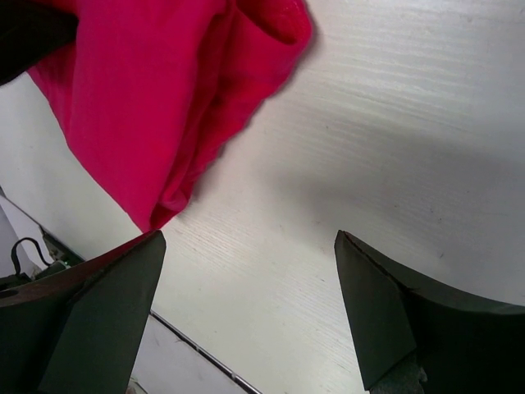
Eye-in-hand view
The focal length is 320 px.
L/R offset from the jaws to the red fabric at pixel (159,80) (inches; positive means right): -2.1
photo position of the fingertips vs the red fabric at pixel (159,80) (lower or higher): lower
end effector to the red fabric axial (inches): 3.4
